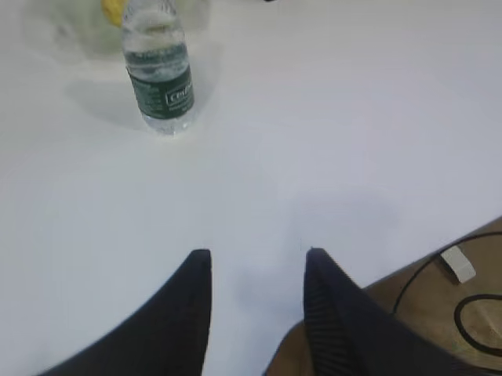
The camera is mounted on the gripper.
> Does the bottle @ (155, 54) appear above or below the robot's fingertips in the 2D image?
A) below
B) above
B
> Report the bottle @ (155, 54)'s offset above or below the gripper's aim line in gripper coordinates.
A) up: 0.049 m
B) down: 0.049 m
A
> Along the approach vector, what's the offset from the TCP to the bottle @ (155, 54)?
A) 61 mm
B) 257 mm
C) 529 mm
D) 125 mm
B
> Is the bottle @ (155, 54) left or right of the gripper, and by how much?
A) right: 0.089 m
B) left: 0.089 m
B
